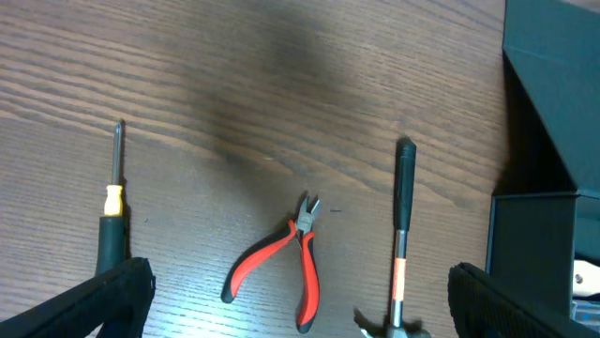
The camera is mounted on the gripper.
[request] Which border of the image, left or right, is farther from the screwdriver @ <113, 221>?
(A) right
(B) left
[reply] A
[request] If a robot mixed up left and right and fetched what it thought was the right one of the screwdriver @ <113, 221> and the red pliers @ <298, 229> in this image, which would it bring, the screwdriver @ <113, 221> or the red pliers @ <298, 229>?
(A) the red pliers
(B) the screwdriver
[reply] B
